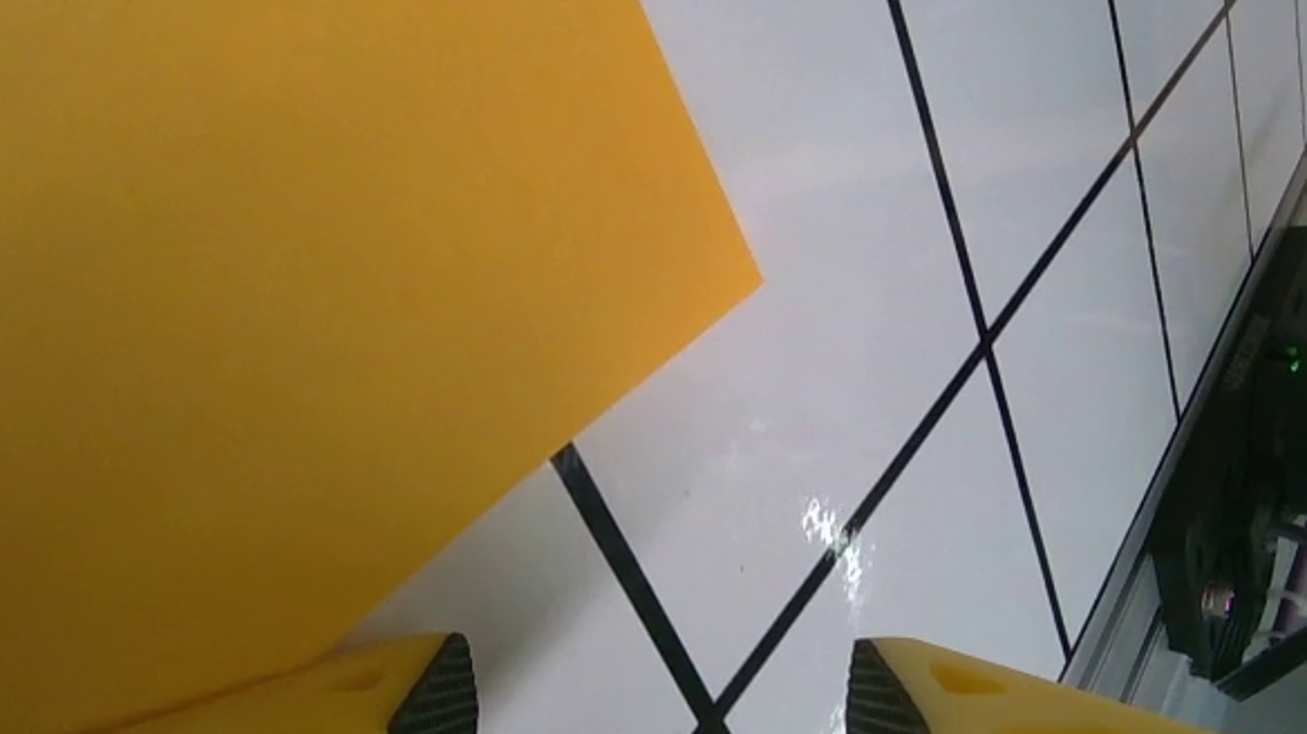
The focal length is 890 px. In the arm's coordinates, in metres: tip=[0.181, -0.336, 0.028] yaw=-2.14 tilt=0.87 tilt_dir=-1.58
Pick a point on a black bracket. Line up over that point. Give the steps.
Black bracket: at (1256, 464)
Where the gripper would land: (540, 630)
Error right in the image ≈ 0.300 m
Error up in the image ≈ -0.014 m, after correcting for the viewing angle (in raw pixels, the point is above the landing spot)
Image right, in the arm's axes = (cos(yaw), sin(yaw)) = (cos(-2.14), sin(-2.14)) = (-0.539, -0.842)
Image up, in the arm's axes = (-sin(yaw), cos(yaw)) = (0.842, -0.539)
Move = error right × image right + error up × image up = 0.300 × (-0.539, -0.842) + (-0.014) × (0.842, -0.539) = (-0.173, -0.245) m
Goal = tip + move = (0.181, -0.336) + (-0.173, -0.245) = (0.008, -0.581) m
Distance to move = √((-0.173)² + (-0.245)²) = 0.300 m
Lined up to begin with (within 0.02 m)? 0.300 ≥ 0.02, so no
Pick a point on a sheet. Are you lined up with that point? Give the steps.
Sheet: at (274, 218)
Where the gripper would land: (540, 630)
Error right in the image ≈ -0.033 m
Error up in the image ≈ 0.048 m
Image right, in the arm's axes = (cos(yaw), sin(yaw)) = (cos(-2.14), sin(-2.14)) = (-0.539, -0.842)
Image up, in the arm's axes = (-sin(yaw), cos(yaw)) = (0.842, -0.539)
Move = error right × image right + error up × image up = -0.033 × (-0.539, -0.842) + 0.048 × (0.842, -0.539) = (0.058, 0.002) m
Goal = tip + move = (0.181, -0.336) + (0.058, 0.002) = (0.239, -0.334) m
Distance to move = √(0.058² + 0.002²) = 0.058 m
Lined up (within 0.02 m)? 0.058 ≥ 0.02, so no
